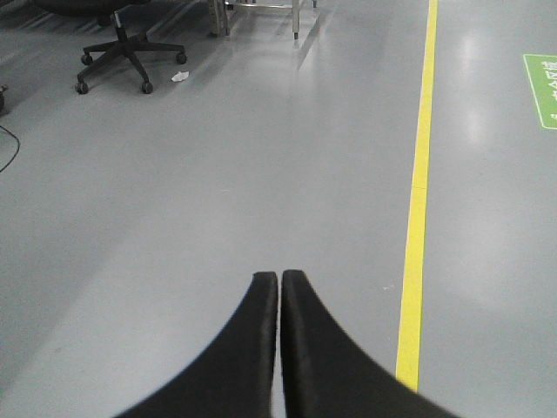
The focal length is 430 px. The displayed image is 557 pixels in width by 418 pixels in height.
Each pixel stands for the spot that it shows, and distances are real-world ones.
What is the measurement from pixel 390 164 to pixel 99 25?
97.34 inches

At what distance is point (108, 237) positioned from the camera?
4.945 ft

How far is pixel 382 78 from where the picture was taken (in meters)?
2.282

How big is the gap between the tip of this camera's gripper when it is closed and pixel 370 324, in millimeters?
1164

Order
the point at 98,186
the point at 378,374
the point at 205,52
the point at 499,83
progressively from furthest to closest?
the point at 205,52 > the point at 499,83 > the point at 98,186 > the point at 378,374

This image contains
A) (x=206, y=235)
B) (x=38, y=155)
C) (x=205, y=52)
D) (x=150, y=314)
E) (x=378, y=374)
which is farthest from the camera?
(x=205, y=52)

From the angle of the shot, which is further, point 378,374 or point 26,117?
point 26,117

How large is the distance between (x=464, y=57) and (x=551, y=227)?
1.188 metres

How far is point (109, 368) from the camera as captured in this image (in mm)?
1145

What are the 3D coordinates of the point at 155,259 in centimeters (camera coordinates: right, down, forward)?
(-40.6, 21.4, 142.2)

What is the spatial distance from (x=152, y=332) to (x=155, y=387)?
16.3cm

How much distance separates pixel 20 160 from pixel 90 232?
64.7 cm

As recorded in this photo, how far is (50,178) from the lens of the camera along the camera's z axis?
1.776 metres

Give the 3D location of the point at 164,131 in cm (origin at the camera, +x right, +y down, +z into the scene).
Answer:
(-53.0, -29.6, 201.1)

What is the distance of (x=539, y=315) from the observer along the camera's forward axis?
120.8 centimetres

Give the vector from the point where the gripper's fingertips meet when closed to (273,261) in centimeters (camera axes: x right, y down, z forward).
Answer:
(-1.6, 18.8, 126.8)

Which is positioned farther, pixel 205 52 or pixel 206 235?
pixel 205 52

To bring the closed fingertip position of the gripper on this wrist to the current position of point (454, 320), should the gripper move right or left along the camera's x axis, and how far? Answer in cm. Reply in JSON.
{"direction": "right", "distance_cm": 49.1}

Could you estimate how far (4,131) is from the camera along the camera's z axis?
206.5 centimetres

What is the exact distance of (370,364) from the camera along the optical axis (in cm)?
7.3

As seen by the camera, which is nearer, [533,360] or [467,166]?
[533,360]

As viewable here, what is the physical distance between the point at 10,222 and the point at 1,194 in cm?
19.5

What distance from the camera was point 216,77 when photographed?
2398mm

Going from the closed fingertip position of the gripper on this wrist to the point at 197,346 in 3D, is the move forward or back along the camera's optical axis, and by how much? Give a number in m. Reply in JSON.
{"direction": "forward", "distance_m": 1.061}

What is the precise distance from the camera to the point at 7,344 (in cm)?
121.2

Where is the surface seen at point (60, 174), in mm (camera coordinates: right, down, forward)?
(-902, -82, 1793)

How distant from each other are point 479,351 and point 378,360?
26.8 cm
